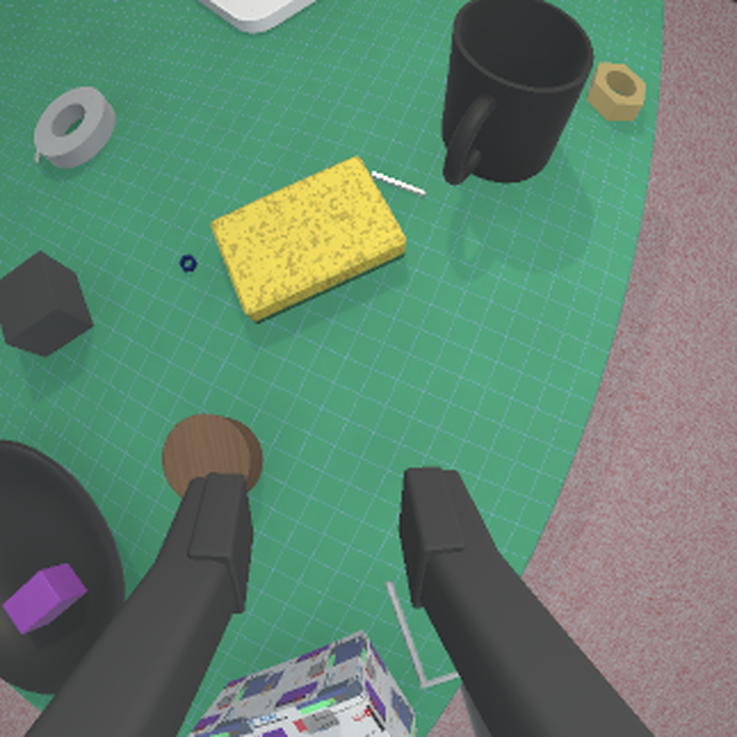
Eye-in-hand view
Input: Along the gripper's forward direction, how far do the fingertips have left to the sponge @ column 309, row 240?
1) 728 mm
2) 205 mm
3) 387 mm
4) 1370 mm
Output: 2)
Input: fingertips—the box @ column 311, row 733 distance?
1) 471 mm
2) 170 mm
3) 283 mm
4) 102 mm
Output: 2)
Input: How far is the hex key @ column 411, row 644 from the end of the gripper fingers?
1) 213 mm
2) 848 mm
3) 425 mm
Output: 1)
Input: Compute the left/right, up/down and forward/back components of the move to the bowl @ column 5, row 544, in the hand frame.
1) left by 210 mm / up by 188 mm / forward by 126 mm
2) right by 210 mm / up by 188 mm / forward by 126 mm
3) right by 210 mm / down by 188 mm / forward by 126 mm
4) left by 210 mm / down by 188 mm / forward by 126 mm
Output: 4)
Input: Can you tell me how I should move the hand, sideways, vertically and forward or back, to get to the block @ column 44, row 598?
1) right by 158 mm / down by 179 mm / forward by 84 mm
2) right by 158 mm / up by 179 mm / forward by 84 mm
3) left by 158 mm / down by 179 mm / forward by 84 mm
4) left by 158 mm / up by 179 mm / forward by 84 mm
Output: 3)
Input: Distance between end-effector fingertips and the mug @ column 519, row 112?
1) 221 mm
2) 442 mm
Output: 1)
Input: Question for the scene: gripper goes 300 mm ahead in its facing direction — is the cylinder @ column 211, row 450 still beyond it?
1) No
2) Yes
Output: 1)
